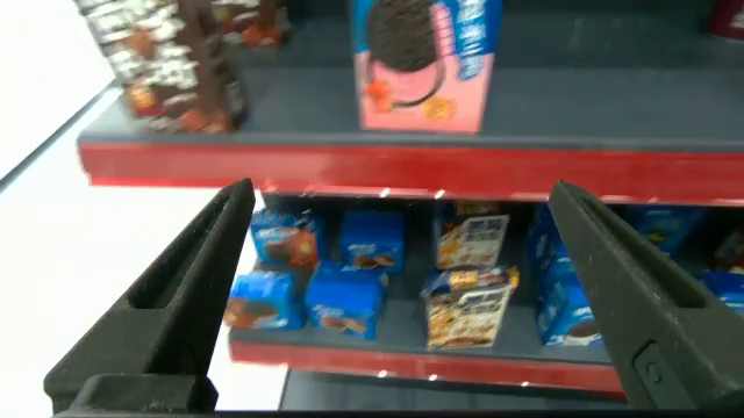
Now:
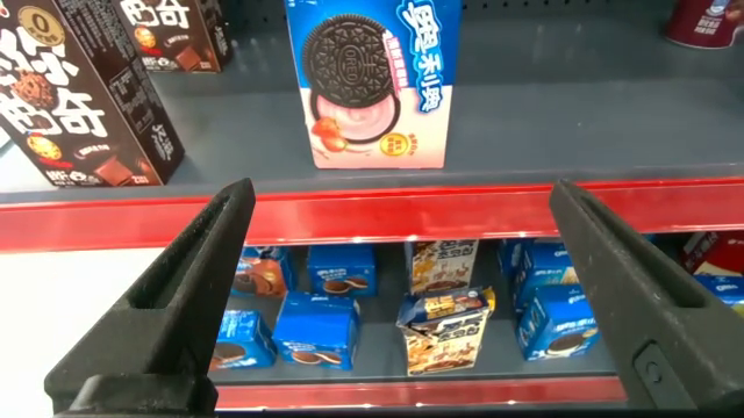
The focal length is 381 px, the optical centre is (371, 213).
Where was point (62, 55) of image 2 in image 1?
[175, 11]
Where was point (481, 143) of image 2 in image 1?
[514, 115]
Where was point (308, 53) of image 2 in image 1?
[369, 20]
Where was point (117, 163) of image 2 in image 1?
[198, 112]
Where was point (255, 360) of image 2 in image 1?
[287, 321]
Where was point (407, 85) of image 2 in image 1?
[451, 52]
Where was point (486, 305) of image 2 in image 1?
[509, 282]
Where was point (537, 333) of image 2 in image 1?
[557, 317]
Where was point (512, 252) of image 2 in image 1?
[537, 243]
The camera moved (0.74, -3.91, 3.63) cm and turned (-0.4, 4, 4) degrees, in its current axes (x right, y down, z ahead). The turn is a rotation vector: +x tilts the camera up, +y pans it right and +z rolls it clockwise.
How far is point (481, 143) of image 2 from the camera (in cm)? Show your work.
Same point in image 1: (514, 115)
Lens distortion: small
With the camera's turn undone = (514, 115) rotated by (0.4, -4, -4) degrees = (478, 106)
Shift in y = 106 - 143 = -37 px
Pixels from centre = 106 - 213 = -107 px
Depth = (focal length * move down - pixels from centre * move ahead) / shift = (381 * (-3.91) - (-107) * 3.63) / (-37) = (-1489.71 - (-388.41)) / (-37) = -1101.3 / (-37) = 29.8 cm
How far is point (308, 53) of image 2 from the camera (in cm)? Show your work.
Same point in image 1: (369, 20)
Lens distortion: small
With the camera's turn undone = (369, 20) rotated by (0.4, -4, -4) degrees = (329, 17)
Shift in y = 17 - 53 = -36 px
Pixels from centre = 17 - 213 = -196 px
Depth = (focal length * move down - pixels from centre * move ahead) / shift = (381 * (-3.91) - (-196) * 3.63) / (-36) = (-1489.71 - (-711.48)) / (-36) = -778.23 / (-36) = 21.6 cm
